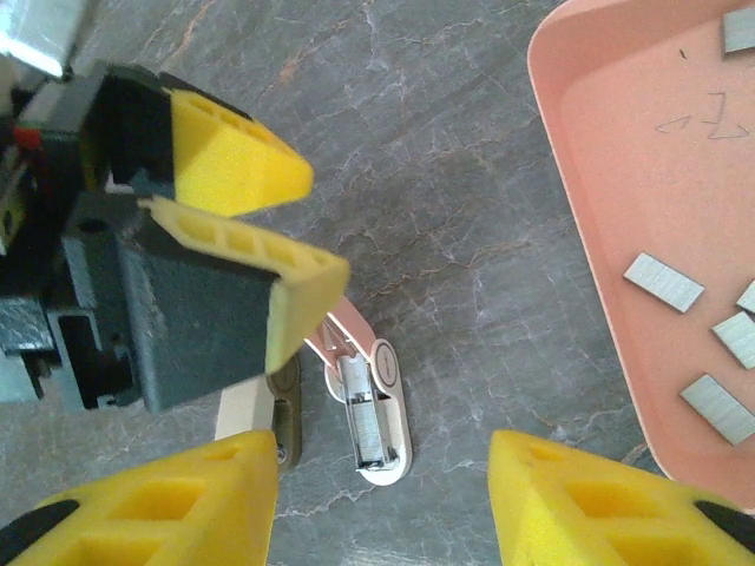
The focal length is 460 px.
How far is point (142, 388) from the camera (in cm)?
12.8
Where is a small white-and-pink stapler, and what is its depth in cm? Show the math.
Location: (380, 415)
Edge pixels: (338, 401), (400, 376)
Apparent size = sqrt((400 - 338)^2 + (401 - 376)^2) = 67 px
Actual size ≈ 3.2 cm
Depth = focal length * actual size / apparent size = 460 * 3.2 / 67 = 22.0 cm
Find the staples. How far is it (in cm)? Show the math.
Location: (663, 283)
Edge pixels: (654, 297), (672, 268)
Apparent size = sqrt((672 - 654)^2 + (297 - 268)^2) = 34 px
Actual size ≈ 1.3 cm
Depth = focal length * actual size / apparent size = 460 * 1.3 / 34 = 17.6 cm
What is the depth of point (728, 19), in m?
0.181
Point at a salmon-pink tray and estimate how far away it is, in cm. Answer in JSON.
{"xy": [590, 177], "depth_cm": 19.9}
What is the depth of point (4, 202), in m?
0.105
